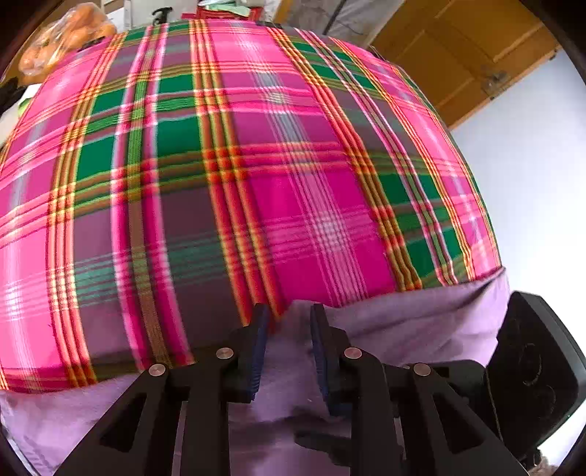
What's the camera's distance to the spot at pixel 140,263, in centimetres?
~11.9 cm

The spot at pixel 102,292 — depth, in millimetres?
~105 mm

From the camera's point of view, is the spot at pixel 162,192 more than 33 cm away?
No

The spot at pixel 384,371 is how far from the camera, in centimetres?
~6.8 cm

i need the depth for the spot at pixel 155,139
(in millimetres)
~139 mm

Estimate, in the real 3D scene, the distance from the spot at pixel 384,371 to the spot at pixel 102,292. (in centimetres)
~15.9 cm

